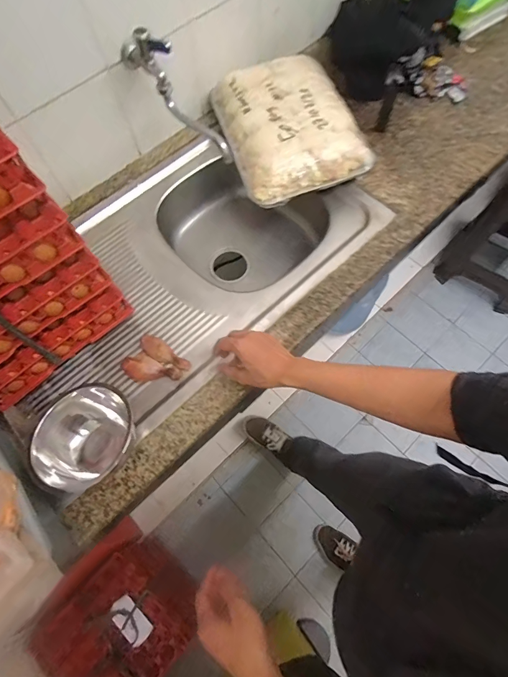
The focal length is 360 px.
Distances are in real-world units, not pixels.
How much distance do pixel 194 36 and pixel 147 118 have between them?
0.922ft

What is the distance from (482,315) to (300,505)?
1154mm

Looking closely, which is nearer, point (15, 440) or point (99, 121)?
point (15, 440)

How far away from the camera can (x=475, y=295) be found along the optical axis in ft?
5.400

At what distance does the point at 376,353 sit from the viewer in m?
1.631

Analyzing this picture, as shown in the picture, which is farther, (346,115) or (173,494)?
(173,494)

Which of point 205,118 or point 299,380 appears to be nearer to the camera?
point 299,380

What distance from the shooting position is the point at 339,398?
1.680 ft

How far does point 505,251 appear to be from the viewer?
5.689ft

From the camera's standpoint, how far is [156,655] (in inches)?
35.19

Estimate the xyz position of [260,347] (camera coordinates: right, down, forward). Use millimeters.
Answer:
(11, 14, 558)

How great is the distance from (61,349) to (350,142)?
0.716 metres

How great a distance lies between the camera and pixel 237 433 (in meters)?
1.402

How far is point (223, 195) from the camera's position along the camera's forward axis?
3.100 ft

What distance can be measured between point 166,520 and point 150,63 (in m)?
1.375

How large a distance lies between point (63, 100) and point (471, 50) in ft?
3.495

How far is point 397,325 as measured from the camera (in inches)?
64.26

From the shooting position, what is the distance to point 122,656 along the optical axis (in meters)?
0.869

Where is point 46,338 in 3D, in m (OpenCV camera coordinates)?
(-0.353, 0.000, 0.617)

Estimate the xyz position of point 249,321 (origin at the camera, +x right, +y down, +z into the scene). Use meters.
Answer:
(-0.010, -0.035, 0.741)

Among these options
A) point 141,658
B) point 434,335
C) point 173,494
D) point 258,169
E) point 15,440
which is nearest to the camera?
point 15,440

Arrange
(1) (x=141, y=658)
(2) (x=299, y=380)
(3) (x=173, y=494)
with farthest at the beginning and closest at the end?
1. (3) (x=173, y=494)
2. (1) (x=141, y=658)
3. (2) (x=299, y=380)

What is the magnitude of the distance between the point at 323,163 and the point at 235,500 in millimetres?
1175
